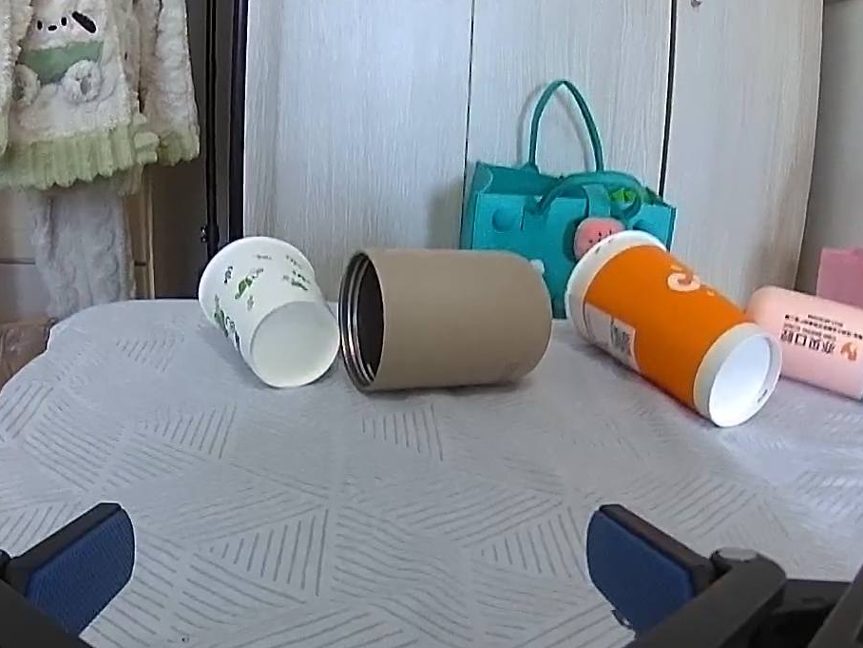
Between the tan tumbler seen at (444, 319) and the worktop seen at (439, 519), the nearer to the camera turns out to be the worktop.
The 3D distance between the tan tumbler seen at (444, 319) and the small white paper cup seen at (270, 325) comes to 9 centimetres.
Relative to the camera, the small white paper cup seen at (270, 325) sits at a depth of 37 centimetres.
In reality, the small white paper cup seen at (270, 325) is 6 centimetres wide.
